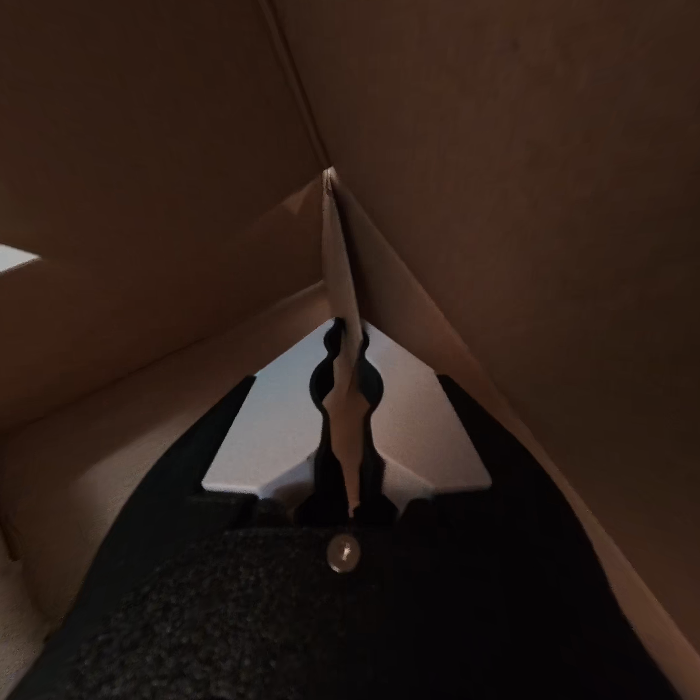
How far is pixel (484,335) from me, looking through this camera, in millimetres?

Pixel (484,335) sits about 108 mm away.

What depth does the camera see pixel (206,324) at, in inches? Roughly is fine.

7 in or so.

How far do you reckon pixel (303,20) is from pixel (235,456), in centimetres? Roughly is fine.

Best guess: 11 cm.

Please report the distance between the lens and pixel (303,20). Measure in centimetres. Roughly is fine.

The depth is 7 cm.

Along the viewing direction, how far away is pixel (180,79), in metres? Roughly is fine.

It's roughly 0.08 m from the lens.

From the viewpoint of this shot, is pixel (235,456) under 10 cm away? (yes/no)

yes

